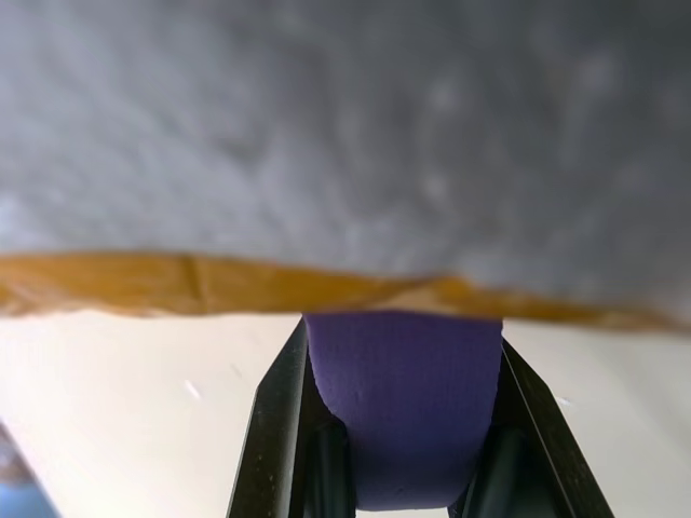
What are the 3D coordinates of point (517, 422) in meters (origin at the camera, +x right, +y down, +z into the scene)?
(0.026, 0.025, 0.065)

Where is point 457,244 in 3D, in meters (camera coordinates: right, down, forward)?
(0.014, -0.002, 0.051)

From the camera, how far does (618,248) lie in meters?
0.049

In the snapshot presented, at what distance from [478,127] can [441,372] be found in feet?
0.113

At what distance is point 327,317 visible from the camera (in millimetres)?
61

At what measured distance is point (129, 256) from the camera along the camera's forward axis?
56 mm

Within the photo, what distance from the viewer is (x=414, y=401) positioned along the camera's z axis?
0.061m

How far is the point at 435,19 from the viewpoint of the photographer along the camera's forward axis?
3.9cm

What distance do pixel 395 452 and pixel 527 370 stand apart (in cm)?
2.7

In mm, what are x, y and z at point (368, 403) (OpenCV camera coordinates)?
(3, 20, 61)

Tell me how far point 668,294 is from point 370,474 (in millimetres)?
50

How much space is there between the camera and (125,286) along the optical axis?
0.061m

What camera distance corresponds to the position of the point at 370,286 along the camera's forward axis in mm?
57

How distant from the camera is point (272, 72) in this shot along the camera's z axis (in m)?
0.040

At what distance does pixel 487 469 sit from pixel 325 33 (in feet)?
0.208

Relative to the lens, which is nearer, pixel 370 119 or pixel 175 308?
pixel 370 119

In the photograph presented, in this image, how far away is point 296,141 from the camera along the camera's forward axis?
0.044m

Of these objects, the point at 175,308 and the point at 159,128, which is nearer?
the point at 159,128

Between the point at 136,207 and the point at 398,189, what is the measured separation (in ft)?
0.098

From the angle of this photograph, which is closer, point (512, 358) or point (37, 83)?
point (37, 83)
